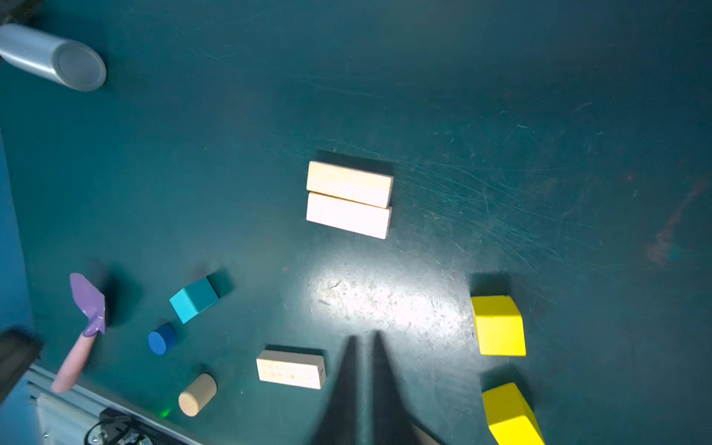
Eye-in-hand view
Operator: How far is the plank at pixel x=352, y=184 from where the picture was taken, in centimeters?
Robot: 21.2
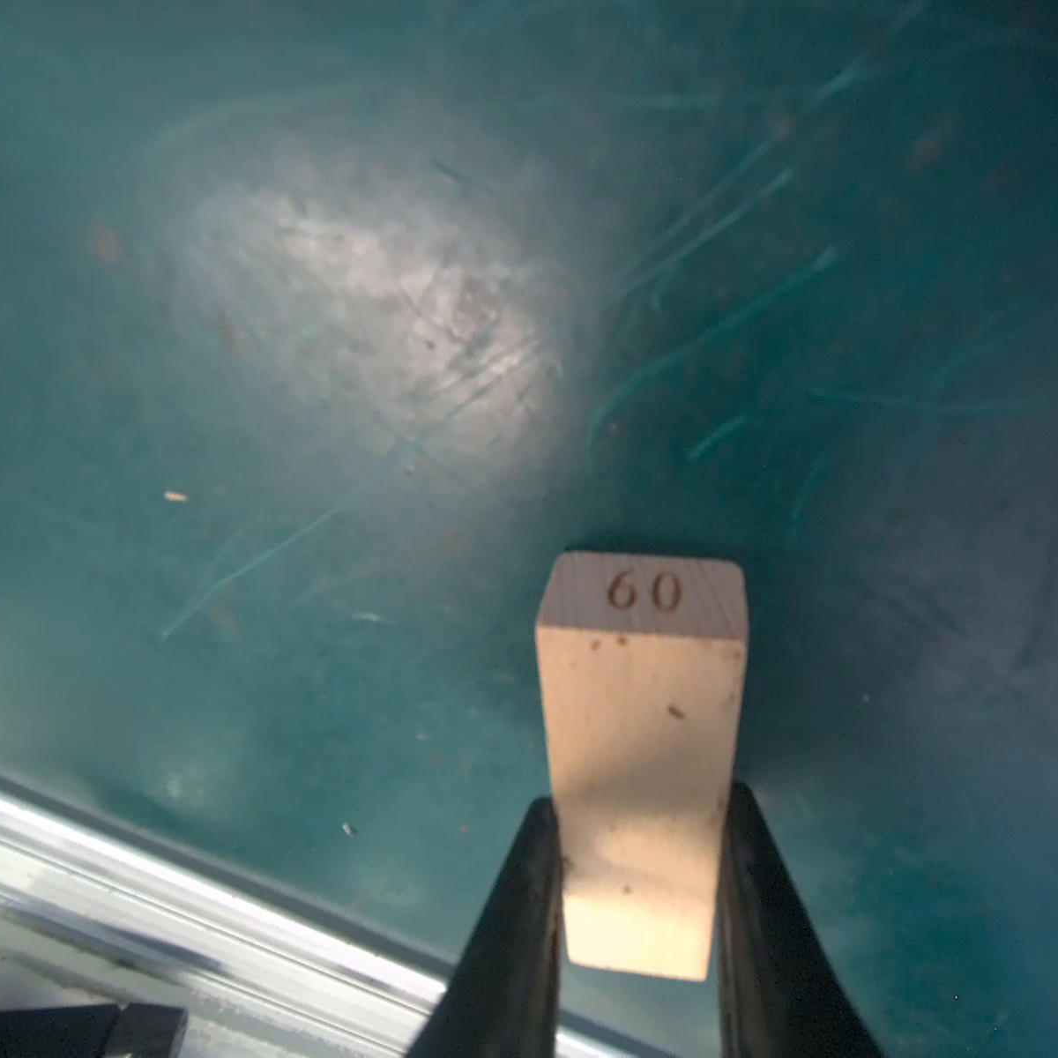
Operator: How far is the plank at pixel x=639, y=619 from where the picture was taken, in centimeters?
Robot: 6.8
